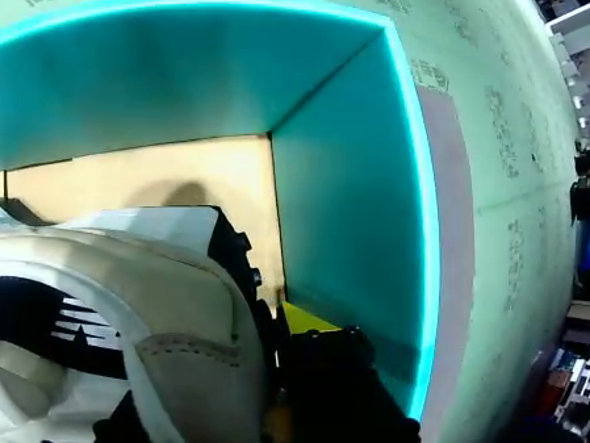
**Question:** Please tell me the depth of the spot at (397,324) as seen from the camera. In inches, please. Round it.
**Answer:** approx. 4 inches

**Question:** What's the spatial distance between the spot at (95,168) and the spot at (459,226)? In inches, please. Round it.
**Answer:** approx. 14 inches

**Question:** So how far is the spot at (201,189) from the spot at (397,324)? In inches, please. Round it.
**Answer:** approx. 6 inches

**Question:** Is the spot at (429,396) further away from the camera than the spot at (421,229)? (yes/no)
**Answer:** yes

**Question:** Can you tell how far the spot at (435,272) is from the camera? In inches, please. Round it.
**Answer:** approx. 3 inches

**Question:** In this photo, does the spot at (201,189) lie less than 5 inches from the point the shot was taken from? (yes/no)
**Answer:** no

**Question:** Is the spot at (459,226) nearer to the point the photo was taken from than the spot at (95,168)? (yes/no)
**Answer:** no

**Question:** how far apart the spot at (421,229) and the spot at (429,396)
In inches, please. Round it.
**Answer:** approx. 14 inches

